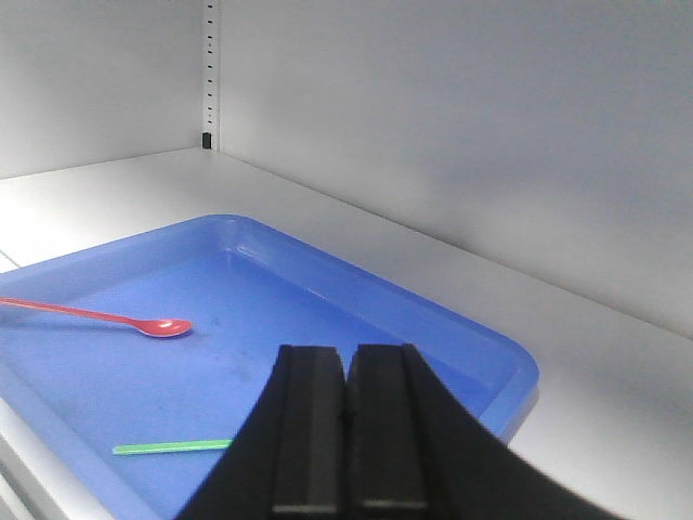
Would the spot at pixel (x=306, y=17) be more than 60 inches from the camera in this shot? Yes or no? no
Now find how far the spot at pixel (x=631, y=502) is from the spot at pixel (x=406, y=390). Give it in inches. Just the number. 11.2
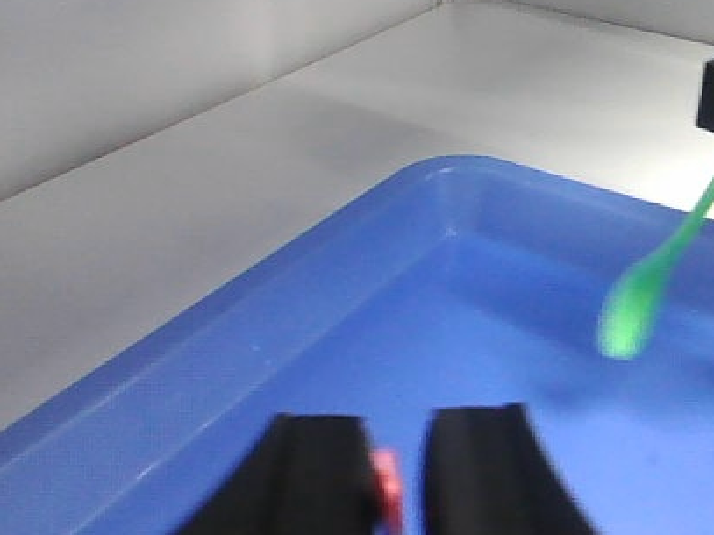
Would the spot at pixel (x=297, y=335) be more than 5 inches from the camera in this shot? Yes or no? yes
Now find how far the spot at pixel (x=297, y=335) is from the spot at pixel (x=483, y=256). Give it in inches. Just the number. 3.7
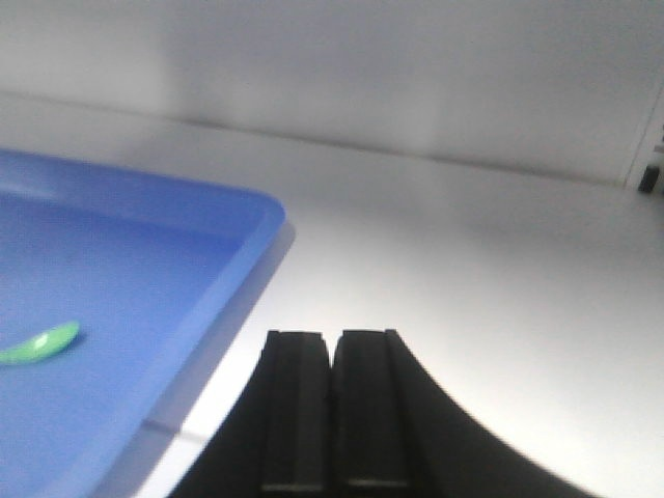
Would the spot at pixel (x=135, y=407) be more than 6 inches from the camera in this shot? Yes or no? yes
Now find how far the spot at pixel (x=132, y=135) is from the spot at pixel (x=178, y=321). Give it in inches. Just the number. 11.8
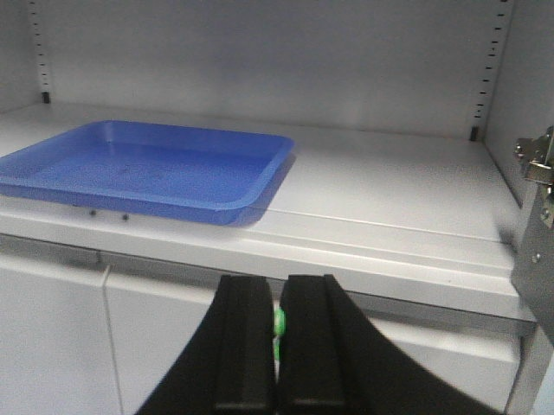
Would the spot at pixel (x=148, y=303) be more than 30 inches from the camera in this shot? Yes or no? no
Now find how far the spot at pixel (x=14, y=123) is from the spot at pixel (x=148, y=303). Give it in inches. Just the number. 19.3
